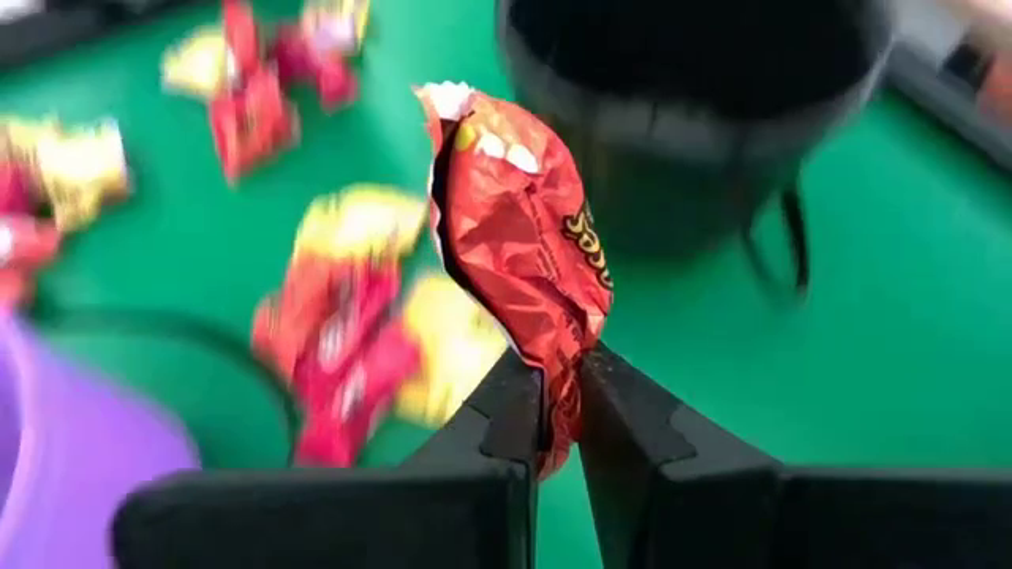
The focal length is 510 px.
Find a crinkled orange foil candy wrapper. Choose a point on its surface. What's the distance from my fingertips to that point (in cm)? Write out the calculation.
Where the fingertips would meet: at (554, 368), depth ≈ 10.9 cm
Crinkled orange foil candy wrapper: at (517, 244), depth ≈ 8.7 cm
Ahead = object depth - fingertip depth = 8.7 - 10.9 = -2.2 cm
Right of the fingertips ≈ -0.8 cm
Down from the fingertips ≈ -2.5 cm
Distance = √(ahead² + right² + down²) = √((-2.2)² + (-0.8)² + (-2.5)²) = 3.4 cm
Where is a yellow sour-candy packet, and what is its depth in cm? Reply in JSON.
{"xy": [198, 65], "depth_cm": 43.5}
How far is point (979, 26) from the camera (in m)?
0.390
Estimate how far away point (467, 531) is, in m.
0.035
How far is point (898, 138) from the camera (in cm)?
35.6
